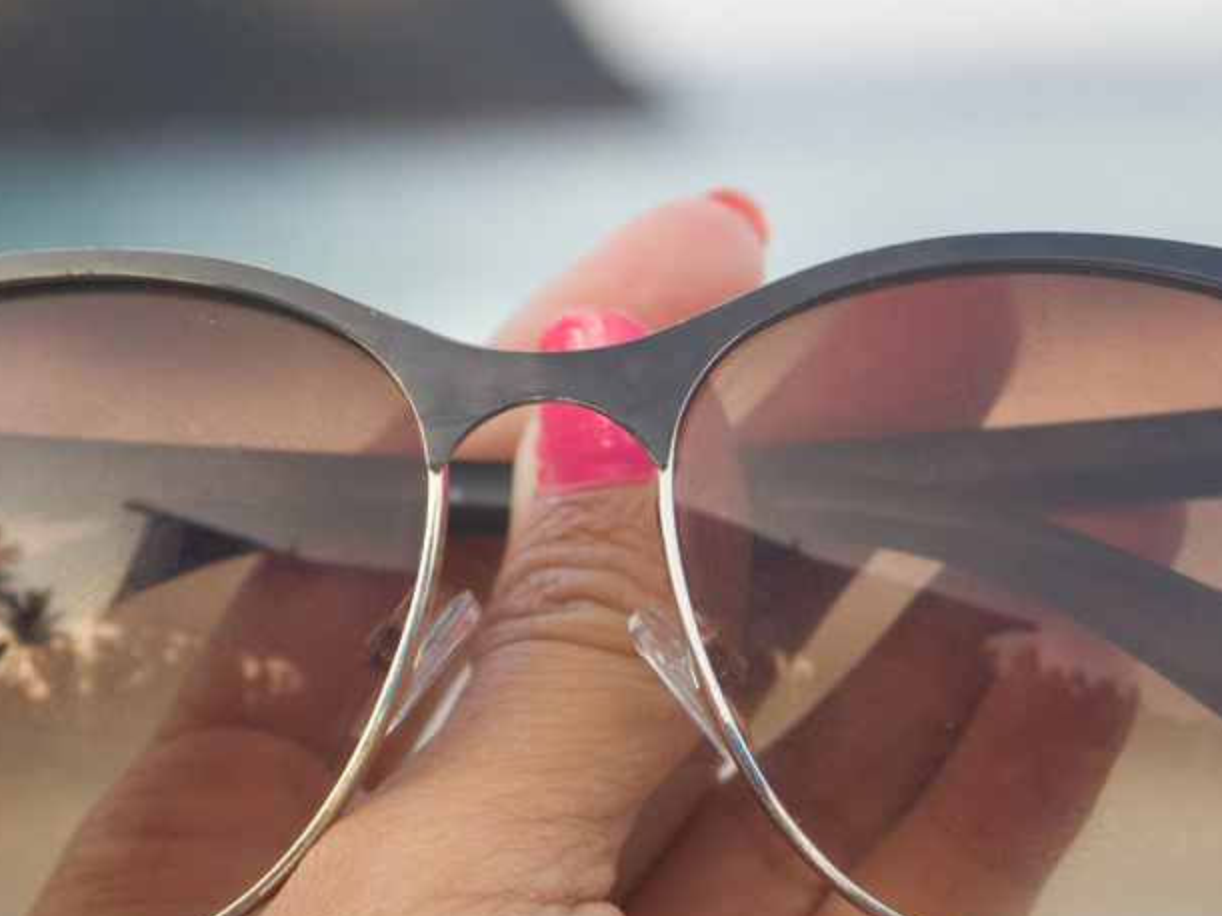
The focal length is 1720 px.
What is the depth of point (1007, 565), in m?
0.13
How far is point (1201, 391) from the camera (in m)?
0.13
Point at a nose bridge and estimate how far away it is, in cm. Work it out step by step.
Location: (551, 381)
Opposite edges: (411, 395), (685, 387)
Span in the image = sqrt((685 - 411)**2 + (395 - 387)**2) = 274 px
Actual span ~ 2.1 cm
Depth = focal length * actual span / span in the image = 1720 * 2.1 / 274 = 13.2 cm
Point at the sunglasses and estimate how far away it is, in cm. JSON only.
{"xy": [849, 563], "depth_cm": 13.4}
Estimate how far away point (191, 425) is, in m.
0.13
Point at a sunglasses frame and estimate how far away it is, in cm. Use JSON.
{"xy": [609, 385], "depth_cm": 13.4}
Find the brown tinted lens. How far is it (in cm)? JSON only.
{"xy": [1065, 605], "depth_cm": 13.2}
